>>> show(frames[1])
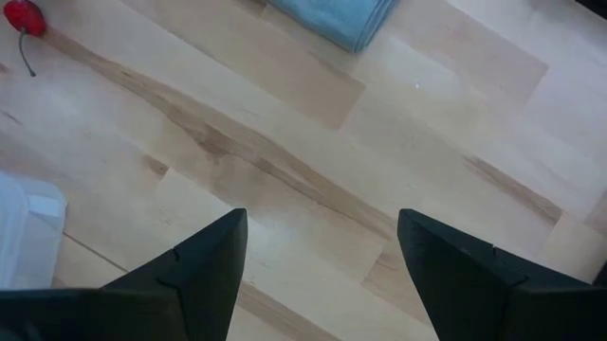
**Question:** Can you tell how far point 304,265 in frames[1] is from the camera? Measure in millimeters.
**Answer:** Around 238 millimetres.

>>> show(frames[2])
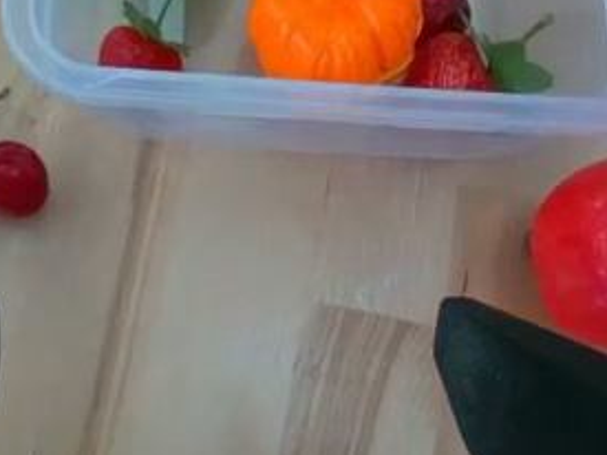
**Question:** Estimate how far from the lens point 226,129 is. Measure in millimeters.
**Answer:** The depth is 235 millimetres.

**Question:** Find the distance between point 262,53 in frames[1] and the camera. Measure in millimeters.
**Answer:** Point 262,53 in frames[1] sits about 236 millimetres away.

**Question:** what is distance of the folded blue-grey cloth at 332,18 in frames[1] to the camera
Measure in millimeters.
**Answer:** Looks like 220 millimetres.

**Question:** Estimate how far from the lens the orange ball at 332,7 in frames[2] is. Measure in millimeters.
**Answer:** That's 211 millimetres.

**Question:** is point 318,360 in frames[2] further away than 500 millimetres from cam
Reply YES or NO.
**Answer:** NO

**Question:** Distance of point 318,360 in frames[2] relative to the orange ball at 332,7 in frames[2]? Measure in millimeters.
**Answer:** Straight line: 104 millimetres.

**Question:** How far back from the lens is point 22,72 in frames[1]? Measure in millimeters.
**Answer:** Looks like 235 millimetres.

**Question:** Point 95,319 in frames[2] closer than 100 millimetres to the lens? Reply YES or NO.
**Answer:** NO

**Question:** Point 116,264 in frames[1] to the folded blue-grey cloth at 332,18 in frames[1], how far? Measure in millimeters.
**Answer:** The distance is about 247 millimetres.

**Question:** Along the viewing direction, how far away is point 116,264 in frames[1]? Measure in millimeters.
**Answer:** 238 millimetres, roughly.

